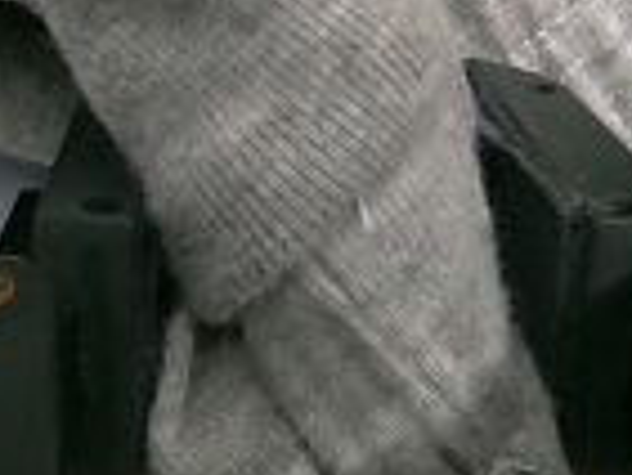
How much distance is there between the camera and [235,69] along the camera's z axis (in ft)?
0.25

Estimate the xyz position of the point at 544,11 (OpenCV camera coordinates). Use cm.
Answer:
(2.4, -2.4, 10.4)

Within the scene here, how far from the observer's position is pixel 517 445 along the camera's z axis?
0.08 m

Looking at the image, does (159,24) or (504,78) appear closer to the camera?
(159,24)

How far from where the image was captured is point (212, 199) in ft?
0.25

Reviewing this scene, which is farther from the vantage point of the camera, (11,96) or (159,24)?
(11,96)

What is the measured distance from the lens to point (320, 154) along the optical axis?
0.250ft

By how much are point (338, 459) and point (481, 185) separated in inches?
1.06

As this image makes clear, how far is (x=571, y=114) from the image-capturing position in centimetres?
9.1

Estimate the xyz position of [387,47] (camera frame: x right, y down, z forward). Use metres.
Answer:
(0.006, -0.015, 0.077)

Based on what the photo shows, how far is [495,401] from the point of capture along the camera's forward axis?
80 millimetres

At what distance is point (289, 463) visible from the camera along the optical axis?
8.0 cm

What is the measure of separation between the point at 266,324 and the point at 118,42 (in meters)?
0.03

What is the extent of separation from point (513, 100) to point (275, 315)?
3.2 centimetres

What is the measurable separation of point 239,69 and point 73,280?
2.1cm

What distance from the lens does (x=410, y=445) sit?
0.08 metres

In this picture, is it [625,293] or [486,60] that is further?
[486,60]

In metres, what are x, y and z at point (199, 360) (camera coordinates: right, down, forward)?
(-0.010, 0.010, 0.084)

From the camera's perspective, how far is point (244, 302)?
0.259 ft

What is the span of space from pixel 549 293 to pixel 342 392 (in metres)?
0.02
